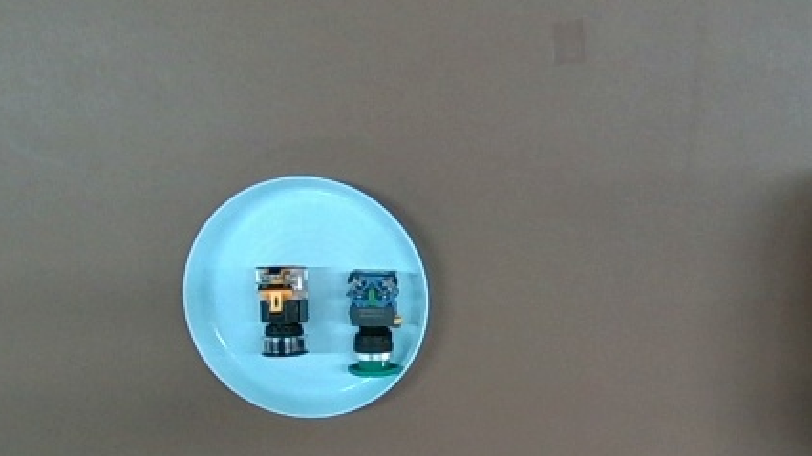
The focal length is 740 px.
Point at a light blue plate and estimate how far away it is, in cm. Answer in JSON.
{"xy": [318, 224], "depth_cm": 55.8}
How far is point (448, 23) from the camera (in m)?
0.533
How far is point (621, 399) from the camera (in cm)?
58.2
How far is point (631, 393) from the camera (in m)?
0.581
